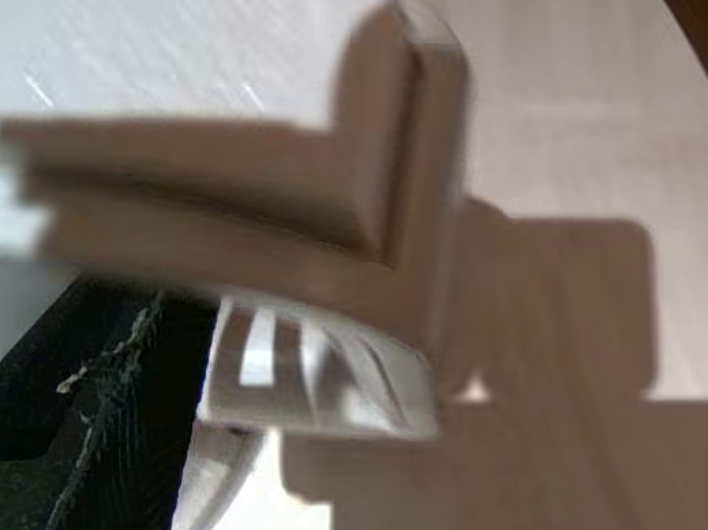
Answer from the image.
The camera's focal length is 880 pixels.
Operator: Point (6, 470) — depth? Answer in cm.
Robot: That's 7.8 centimeters.
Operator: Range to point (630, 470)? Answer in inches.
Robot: Estimated at 8.5 inches.
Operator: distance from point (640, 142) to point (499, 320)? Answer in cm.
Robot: ~6.4 centimeters
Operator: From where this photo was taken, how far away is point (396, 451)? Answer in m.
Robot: 0.223 meters.
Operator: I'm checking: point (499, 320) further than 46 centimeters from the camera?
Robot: nope
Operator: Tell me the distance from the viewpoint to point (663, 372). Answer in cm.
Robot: It's 22.0 centimeters away.
